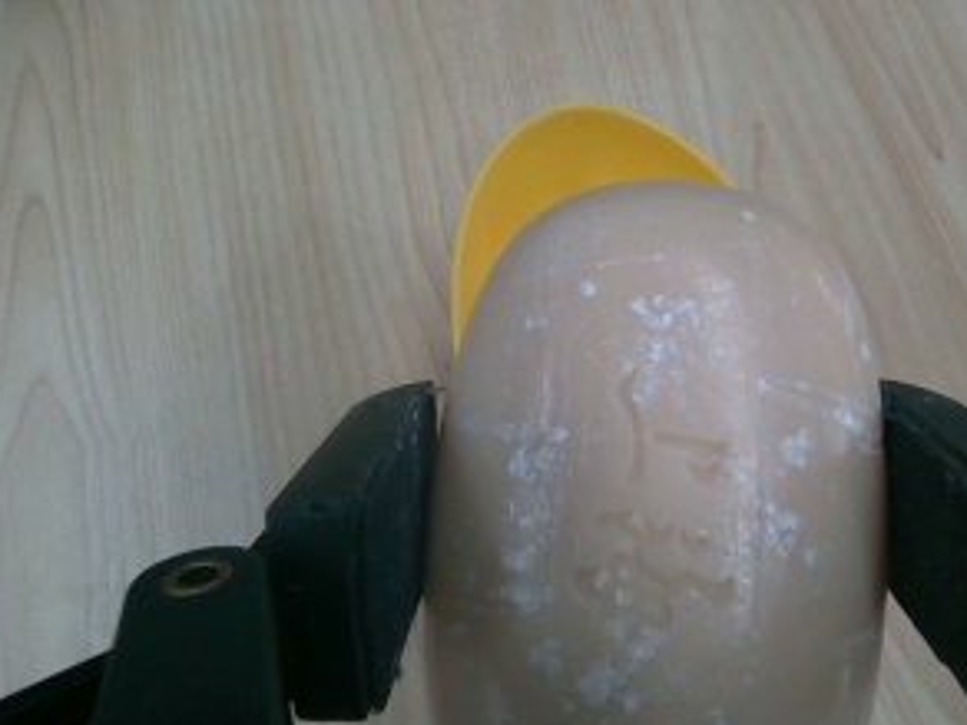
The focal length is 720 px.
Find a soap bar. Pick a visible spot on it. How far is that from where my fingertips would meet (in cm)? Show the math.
Where the fingertips would meet: pixel (648, 438), depth ≈ 11.2 cm
Soap bar: pixel (657, 544), depth ≈ 7.1 cm
Forward = object depth - fingertip depth = 7.1 - 11.2 = -4.1 cm
Right of the fingertips ≈ -0.2 cm
Down from the fingertips ≈ 0.8 cm
Straight-line distance = √(forward² + right² + down²) = √((-4.1)² + (-0.2)² + 0.8²) = 4.2 cm
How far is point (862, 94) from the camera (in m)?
0.246
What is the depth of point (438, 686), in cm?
7.8
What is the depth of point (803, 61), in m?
0.248
